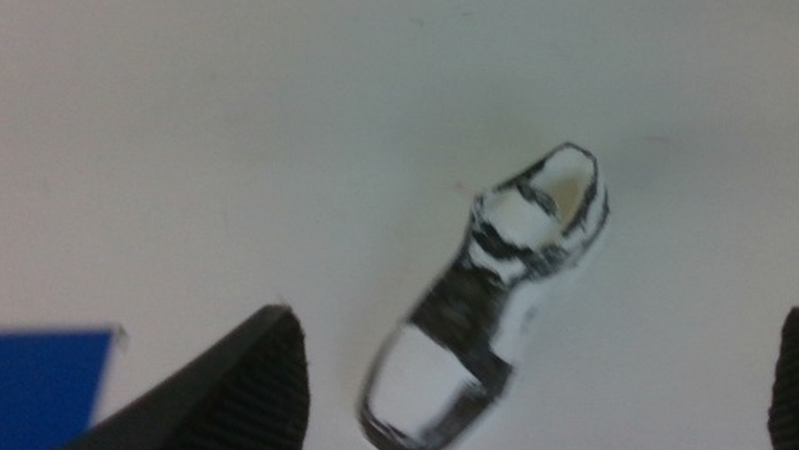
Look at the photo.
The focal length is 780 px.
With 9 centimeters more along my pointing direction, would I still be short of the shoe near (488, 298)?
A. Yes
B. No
A. Yes
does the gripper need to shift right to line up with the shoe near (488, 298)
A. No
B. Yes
A. No
